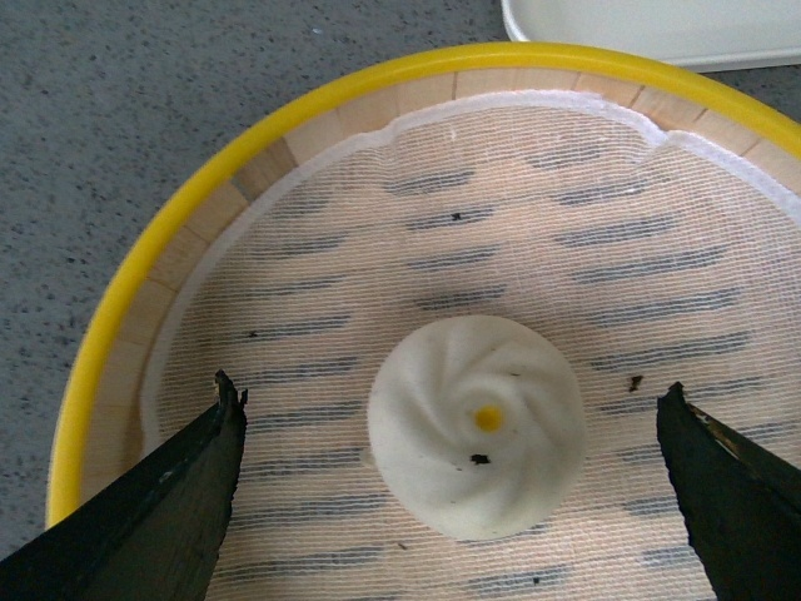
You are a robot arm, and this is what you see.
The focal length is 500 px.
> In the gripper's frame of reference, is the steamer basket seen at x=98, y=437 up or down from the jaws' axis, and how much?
0.6 inches down
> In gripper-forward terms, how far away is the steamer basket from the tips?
0.4 inches
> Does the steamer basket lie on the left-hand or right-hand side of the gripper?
left
